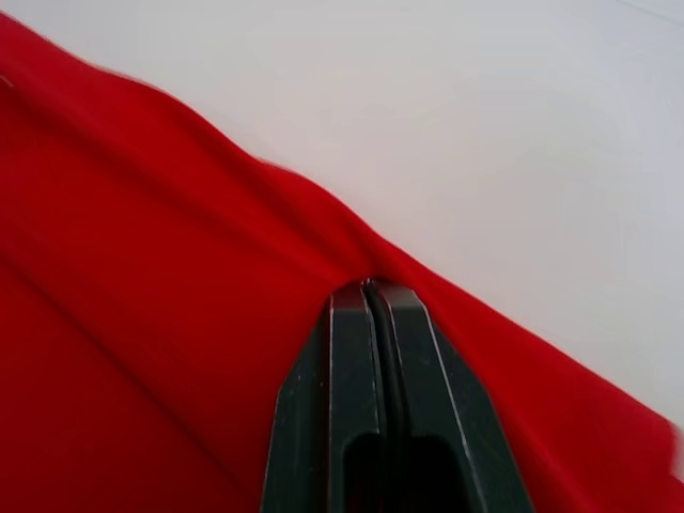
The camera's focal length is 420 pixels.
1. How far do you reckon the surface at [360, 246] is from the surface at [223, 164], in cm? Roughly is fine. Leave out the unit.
4
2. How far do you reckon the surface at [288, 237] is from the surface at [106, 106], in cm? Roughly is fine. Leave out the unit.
7
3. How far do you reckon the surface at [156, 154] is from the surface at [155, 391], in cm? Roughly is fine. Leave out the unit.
6
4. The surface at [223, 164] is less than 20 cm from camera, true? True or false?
true
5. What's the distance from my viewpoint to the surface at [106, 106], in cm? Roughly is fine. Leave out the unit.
12
